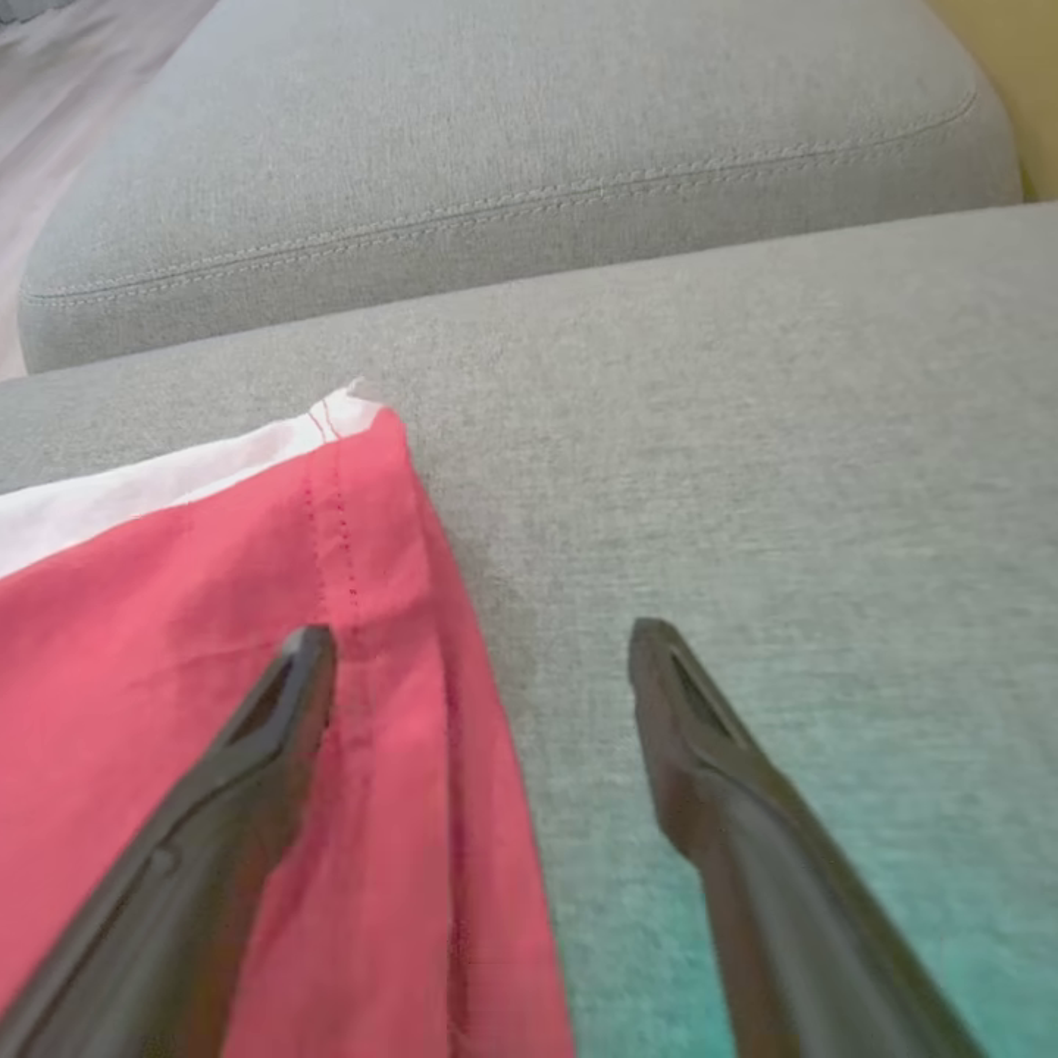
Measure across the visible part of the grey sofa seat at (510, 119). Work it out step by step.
True span: about 49.1 cm
Opposite edges: (67, 196), (957, 42)
Span in pixels = sqrt((957 - 67)^2 + (196 - 42)^2) = 903 px
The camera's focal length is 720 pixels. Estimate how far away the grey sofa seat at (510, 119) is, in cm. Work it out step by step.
Distance = focal length * true span / span in pixels = 720 * 49.1 / 903 = 39.1 cm
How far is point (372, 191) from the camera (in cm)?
35.6
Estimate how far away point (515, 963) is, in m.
0.098
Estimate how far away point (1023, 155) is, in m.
0.353
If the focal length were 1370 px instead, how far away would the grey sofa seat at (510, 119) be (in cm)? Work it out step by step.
Distance = focal length * true span / span in pixels = 1370 * 49.1 / 903 = 74.5 cm
